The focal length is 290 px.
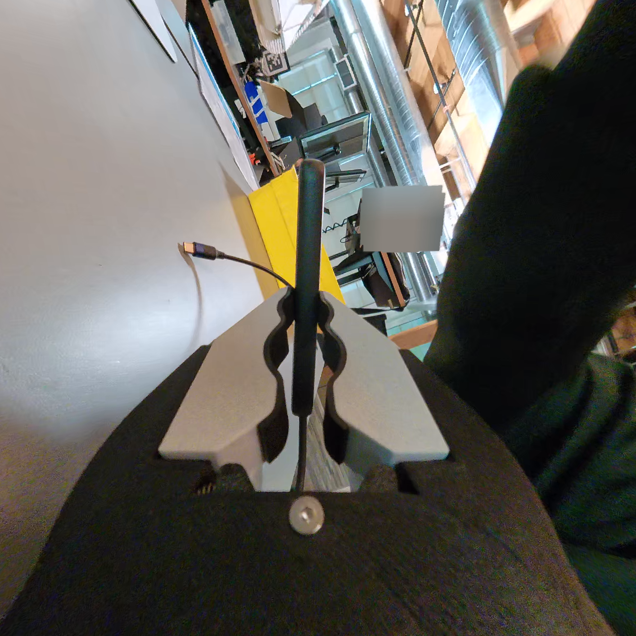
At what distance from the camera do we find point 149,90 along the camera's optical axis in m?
0.253

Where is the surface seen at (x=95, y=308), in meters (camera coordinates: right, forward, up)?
(-0.088, 0.112, 0.004)

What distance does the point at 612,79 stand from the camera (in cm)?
9.8

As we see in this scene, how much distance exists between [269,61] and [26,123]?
3930 millimetres

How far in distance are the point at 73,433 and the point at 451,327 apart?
191 mm

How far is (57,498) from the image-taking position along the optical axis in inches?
3.03

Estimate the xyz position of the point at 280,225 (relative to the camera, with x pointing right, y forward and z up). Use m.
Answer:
(-0.069, 0.531, 0.170)

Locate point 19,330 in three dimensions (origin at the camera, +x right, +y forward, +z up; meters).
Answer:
(-0.087, 0.083, -0.004)

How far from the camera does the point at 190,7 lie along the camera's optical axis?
1969 mm

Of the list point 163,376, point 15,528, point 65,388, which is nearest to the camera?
point 15,528

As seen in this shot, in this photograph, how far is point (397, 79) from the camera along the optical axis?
4.616 meters

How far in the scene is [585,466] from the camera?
0.238 metres

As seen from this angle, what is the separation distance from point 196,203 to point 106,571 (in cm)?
27.9

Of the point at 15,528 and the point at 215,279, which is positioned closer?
the point at 15,528

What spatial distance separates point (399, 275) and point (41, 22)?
1903 millimetres

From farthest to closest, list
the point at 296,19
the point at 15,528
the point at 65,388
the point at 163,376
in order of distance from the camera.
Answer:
the point at 296,19 → the point at 163,376 → the point at 65,388 → the point at 15,528

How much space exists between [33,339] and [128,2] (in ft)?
1.261

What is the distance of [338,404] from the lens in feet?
0.247

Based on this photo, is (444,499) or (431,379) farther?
(431,379)

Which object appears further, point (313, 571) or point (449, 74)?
point (449, 74)

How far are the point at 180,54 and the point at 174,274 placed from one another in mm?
450

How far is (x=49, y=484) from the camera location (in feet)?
0.251

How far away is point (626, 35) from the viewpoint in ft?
0.302
